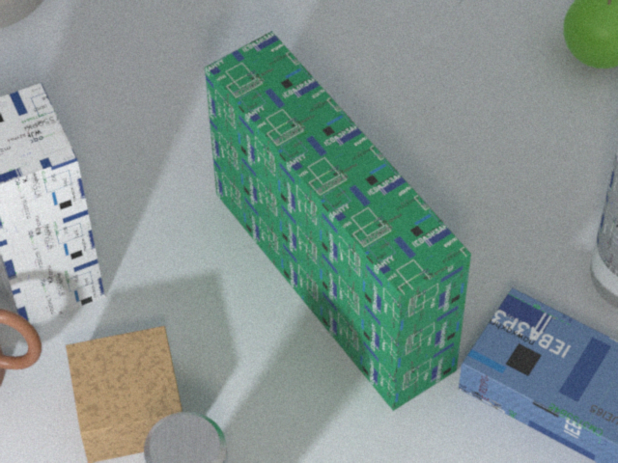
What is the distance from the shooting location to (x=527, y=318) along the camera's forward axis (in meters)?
1.291

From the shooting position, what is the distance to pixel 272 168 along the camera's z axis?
125.0 cm

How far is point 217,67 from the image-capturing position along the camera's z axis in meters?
1.266

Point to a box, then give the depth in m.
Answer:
[337,220], 1.192 m

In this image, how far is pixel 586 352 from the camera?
4.182 ft

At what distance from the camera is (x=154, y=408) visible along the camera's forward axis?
1.243 meters

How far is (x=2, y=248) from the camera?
1243 mm

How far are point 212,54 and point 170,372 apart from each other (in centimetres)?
33.4

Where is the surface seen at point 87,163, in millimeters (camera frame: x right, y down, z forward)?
(-178, -55, 1419)

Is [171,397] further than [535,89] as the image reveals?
No

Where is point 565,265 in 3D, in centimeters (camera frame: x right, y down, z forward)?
(19.7, 2.6, 136.2)

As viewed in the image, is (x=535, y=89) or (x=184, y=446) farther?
(x=535, y=89)

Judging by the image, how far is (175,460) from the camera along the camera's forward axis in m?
1.125

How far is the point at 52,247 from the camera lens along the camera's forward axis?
1.268 m

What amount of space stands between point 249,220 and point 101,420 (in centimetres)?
21.0

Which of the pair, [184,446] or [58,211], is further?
[58,211]
